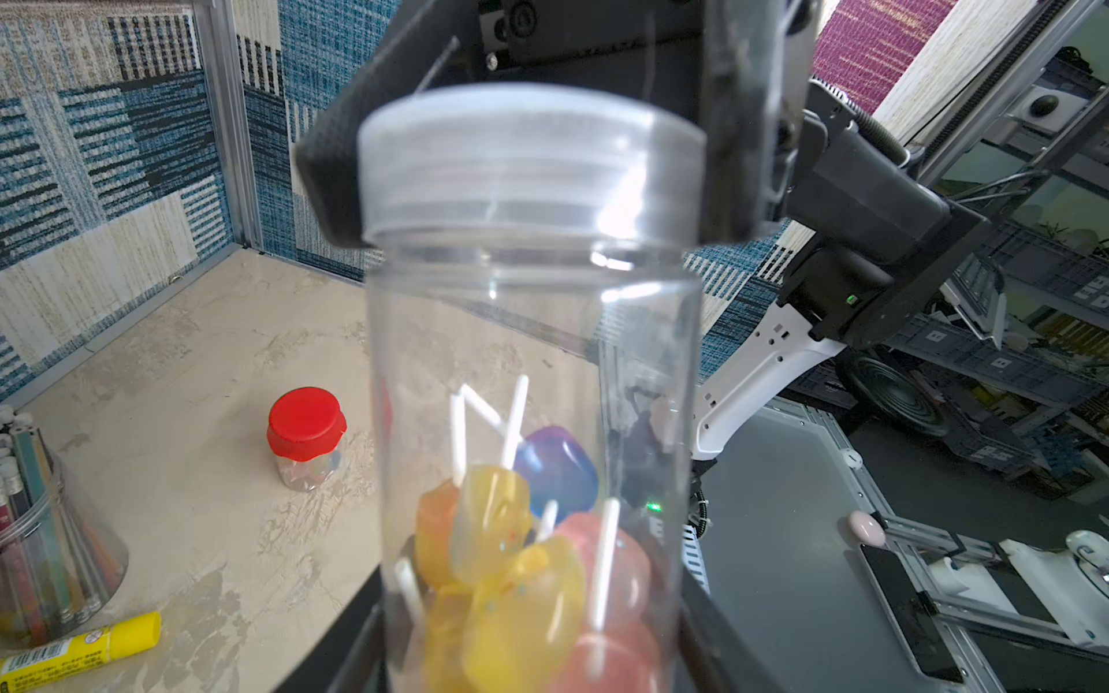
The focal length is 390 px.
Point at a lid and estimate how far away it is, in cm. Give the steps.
Pixel: (306, 431)
Edges: (291, 391), (317, 456)
Size in pixels = sqrt((317 - 291)^2 + (456 - 391)^2) = 70 px
Real size: about 7.1 cm
Depth = focal length * real size / size in pixels = 390 * 7.1 / 70 = 39.6 cm
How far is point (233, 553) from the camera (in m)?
0.38
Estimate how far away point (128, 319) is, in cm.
53.3
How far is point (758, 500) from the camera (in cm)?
64.0
